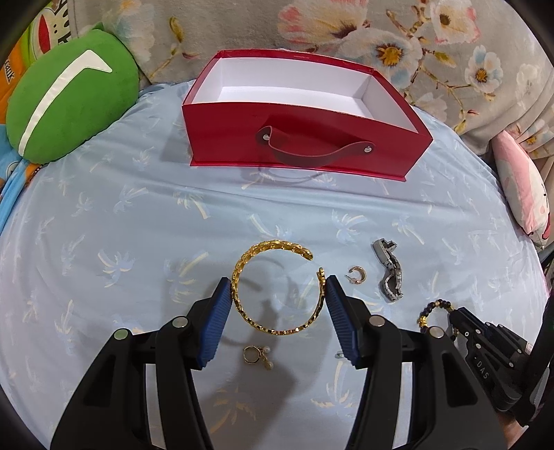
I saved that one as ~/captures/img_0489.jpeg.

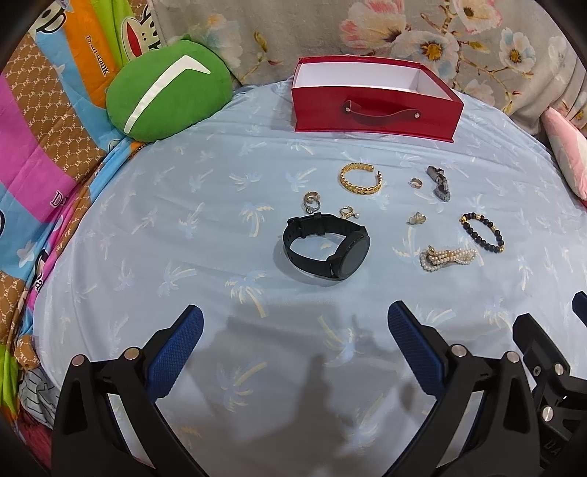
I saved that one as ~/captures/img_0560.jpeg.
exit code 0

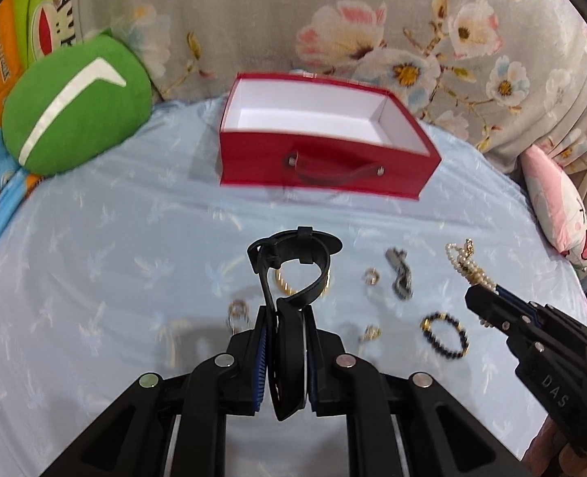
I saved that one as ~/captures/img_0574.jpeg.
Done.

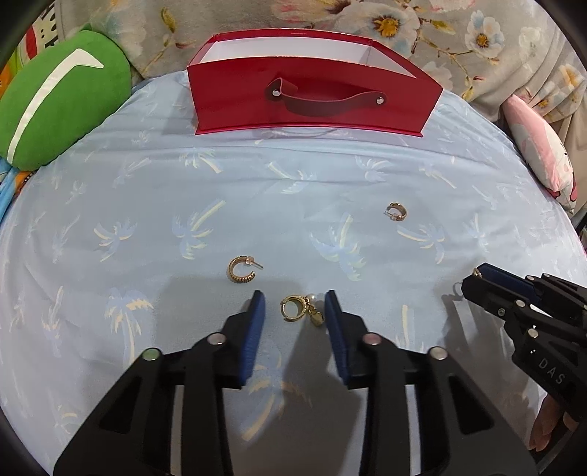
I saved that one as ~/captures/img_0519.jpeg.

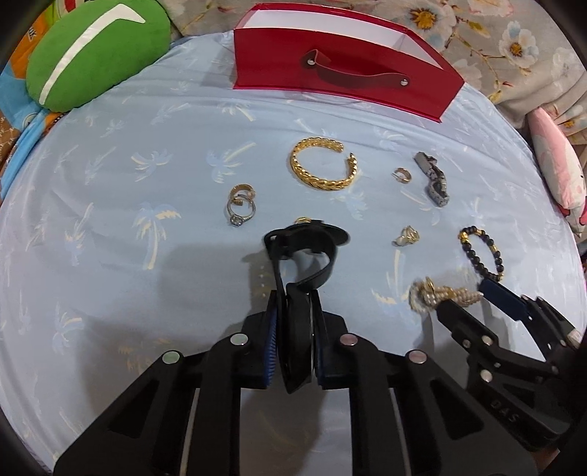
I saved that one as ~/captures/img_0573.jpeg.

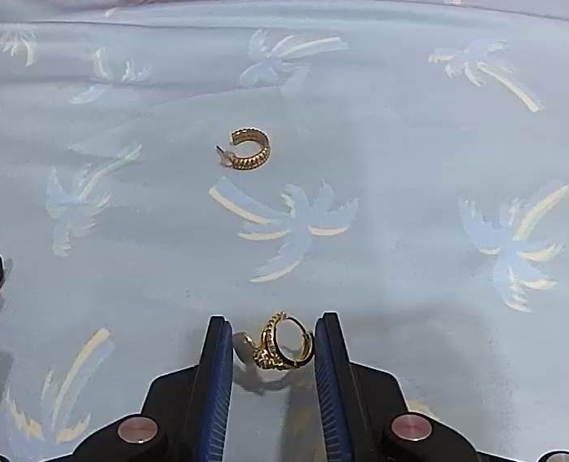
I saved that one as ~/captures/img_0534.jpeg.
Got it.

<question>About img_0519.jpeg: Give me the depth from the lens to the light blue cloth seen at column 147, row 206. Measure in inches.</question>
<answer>6.6 inches</answer>
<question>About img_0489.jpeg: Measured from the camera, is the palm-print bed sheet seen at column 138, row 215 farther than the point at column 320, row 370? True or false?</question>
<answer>true</answer>
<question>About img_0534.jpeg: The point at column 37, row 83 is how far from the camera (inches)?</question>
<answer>9.4 inches</answer>
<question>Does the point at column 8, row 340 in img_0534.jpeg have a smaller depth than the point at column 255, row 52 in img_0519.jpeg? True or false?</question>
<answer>true</answer>
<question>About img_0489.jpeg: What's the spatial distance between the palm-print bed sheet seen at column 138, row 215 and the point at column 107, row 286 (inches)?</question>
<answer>3.5 inches</answer>
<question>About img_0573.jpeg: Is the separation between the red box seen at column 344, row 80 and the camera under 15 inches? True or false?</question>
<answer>true</answer>
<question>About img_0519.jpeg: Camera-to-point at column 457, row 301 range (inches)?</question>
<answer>5.3 inches</answer>
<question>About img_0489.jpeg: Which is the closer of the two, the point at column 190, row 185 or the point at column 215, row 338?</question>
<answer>the point at column 215, row 338</answer>
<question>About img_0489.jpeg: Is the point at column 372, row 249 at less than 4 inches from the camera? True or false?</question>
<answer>false</answer>
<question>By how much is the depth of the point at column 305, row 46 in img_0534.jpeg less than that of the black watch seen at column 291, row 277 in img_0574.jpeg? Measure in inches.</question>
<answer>1.6 inches</answer>
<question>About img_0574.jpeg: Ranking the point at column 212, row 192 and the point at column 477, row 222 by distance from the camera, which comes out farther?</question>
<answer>the point at column 477, row 222</answer>
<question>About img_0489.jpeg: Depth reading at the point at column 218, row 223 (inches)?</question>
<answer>8.3 inches</answer>
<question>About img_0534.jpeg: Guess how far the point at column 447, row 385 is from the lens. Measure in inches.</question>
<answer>5.1 inches</answer>
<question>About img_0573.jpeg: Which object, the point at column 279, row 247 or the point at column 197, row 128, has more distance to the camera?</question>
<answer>the point at column 197, row 128</answer>
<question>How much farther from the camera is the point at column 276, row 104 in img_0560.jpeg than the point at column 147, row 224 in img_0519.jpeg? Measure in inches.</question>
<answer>12.2 inches</answer>
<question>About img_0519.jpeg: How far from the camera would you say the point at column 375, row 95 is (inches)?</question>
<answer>8.8 inches</answer>
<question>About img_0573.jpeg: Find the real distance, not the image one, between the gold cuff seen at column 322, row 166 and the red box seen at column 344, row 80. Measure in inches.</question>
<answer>5.2 inches</answer>
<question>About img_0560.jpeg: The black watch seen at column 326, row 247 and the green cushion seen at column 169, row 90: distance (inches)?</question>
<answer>21.5 inches</answer>
